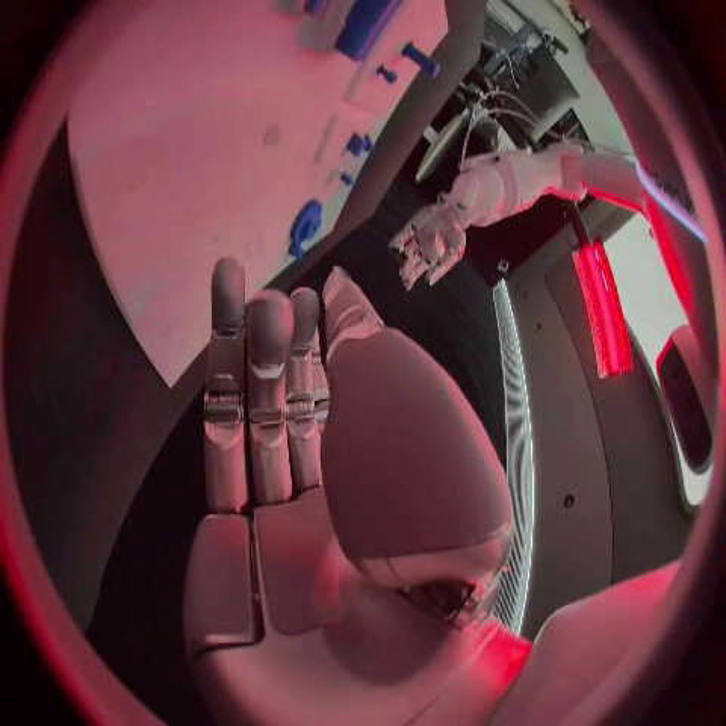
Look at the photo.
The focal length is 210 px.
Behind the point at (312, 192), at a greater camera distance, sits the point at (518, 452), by 116.3 centimeters.
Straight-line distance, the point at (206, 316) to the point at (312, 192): 18.0 centimeters.
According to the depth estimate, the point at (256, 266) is 22.8 centimeters from the camera.
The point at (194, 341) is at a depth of 18.3 centimeters.
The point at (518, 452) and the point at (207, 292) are 209.7 centimeters apart.
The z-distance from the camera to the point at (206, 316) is 18.5 centimeters.
